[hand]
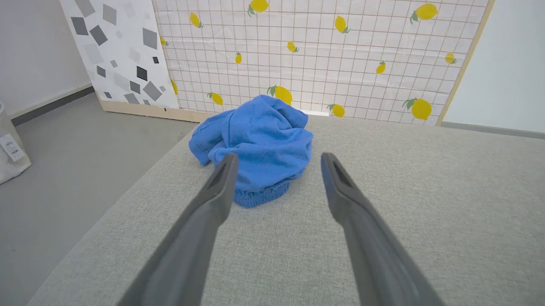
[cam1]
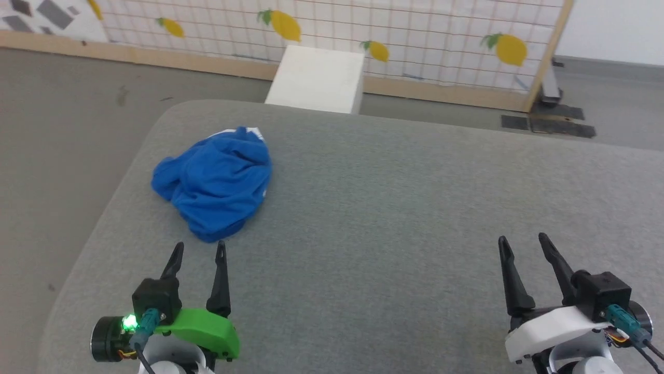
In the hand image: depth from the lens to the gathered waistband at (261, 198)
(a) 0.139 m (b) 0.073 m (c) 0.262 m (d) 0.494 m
(c)
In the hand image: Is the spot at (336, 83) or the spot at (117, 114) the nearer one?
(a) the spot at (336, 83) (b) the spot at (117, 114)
(a)
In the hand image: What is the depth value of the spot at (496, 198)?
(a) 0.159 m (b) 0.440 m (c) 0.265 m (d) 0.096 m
(c)
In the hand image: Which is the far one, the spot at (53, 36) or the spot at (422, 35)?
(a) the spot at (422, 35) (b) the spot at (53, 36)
(b)
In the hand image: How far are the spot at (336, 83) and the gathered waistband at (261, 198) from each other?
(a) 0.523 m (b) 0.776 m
(b)
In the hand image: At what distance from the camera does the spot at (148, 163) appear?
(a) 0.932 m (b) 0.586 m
(a)
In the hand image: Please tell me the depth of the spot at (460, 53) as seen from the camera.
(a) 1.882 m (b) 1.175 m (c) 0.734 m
(c)
